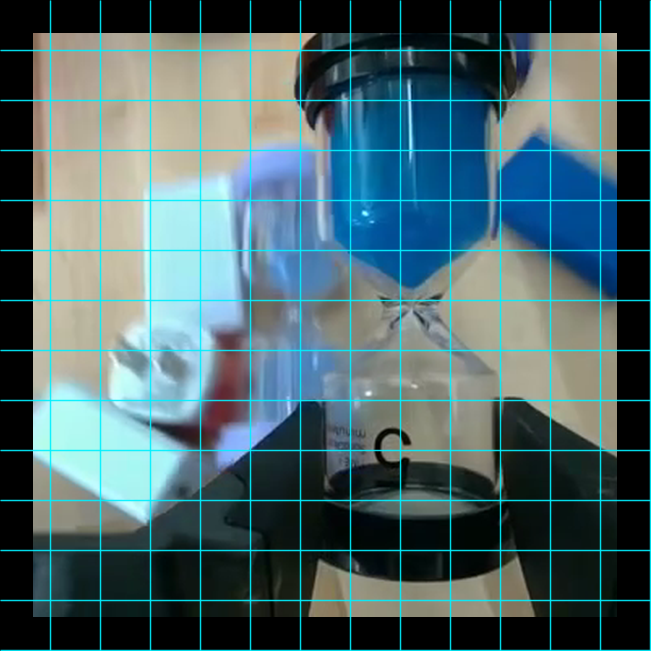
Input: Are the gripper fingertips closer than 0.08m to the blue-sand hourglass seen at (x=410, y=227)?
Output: Yep
